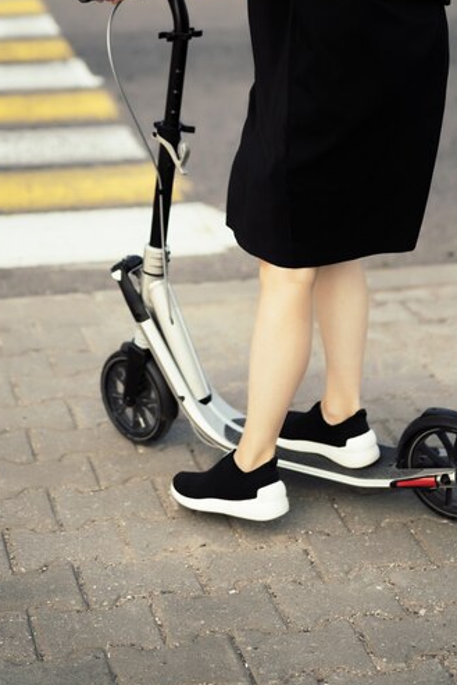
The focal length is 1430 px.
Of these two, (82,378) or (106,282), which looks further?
(106,282)

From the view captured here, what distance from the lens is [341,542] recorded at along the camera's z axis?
3690mm

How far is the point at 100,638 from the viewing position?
3255 millimetres

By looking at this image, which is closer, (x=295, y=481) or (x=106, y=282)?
(x=295, y=481)

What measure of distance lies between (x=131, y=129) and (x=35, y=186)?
2.89 ft

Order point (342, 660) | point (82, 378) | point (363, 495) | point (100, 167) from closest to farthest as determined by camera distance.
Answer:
point (342, 660), point (363, 495), point (82, 378), point (100, 167)

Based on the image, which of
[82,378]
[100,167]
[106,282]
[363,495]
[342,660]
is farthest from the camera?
[100,167]

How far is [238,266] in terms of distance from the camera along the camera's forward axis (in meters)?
5.96

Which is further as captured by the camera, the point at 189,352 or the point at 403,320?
the point at 403,320

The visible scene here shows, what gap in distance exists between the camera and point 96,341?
496 cm

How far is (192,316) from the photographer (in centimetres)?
521

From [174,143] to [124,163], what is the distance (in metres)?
3.25

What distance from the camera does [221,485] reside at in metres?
3.74

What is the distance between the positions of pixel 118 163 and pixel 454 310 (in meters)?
2.36

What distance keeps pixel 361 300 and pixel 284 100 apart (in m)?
0.69

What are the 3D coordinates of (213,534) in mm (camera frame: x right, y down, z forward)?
(-40, 500, 3735)

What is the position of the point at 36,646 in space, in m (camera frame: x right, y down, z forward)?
(-0.43, 0.68, 3.22)

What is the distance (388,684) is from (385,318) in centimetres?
225

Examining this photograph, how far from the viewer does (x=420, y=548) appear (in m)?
3.67

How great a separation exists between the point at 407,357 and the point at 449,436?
2.89 ft

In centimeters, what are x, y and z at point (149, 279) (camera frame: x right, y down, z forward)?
(-22, -17, 399)

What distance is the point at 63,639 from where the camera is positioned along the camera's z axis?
324 centimetres

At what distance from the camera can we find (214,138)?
288 inches
